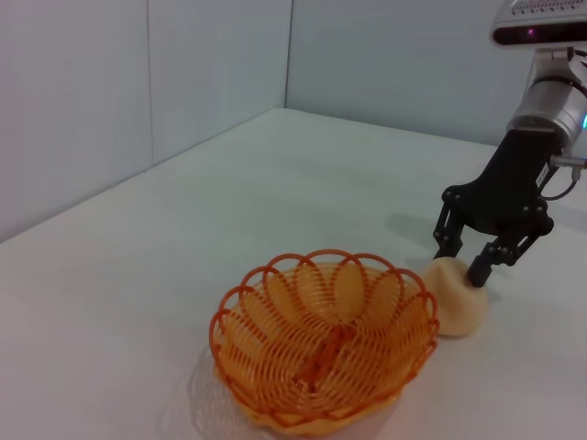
Farther one, the pastry at (458, 302) or the surface at (284, 25)?
surface at (284, 25)
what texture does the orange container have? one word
Woven
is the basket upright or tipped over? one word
Upright
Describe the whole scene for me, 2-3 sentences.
An orange basket with a looped rim sits on a white surface, with a reddish-brown item lying inside it. To its right, a robot arm with a black gripper reaches down to a pale tan rounded object beside the basket. Plain light-coloured panels stand behind the surface.
